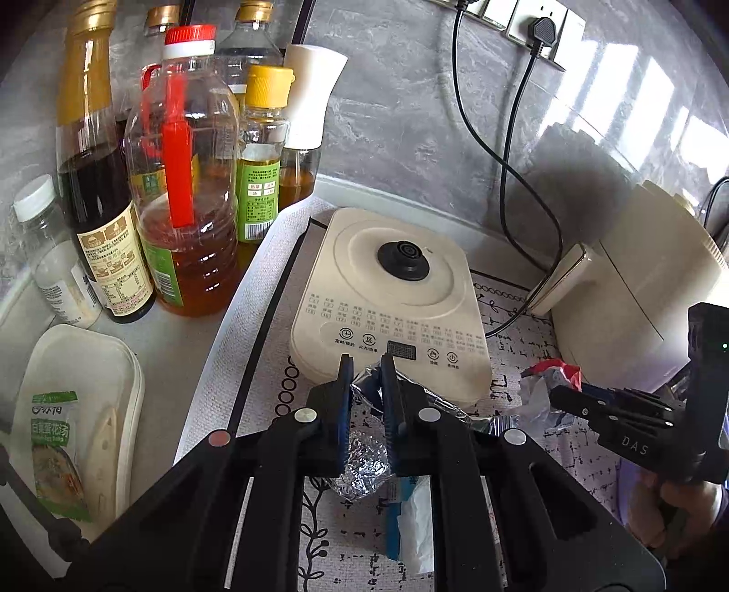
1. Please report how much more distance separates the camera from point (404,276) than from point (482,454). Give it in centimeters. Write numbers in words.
twenty-one centimetres
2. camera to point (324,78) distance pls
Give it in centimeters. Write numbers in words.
nineteen centimetres
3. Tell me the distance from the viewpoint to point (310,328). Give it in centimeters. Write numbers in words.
twenty centimetres
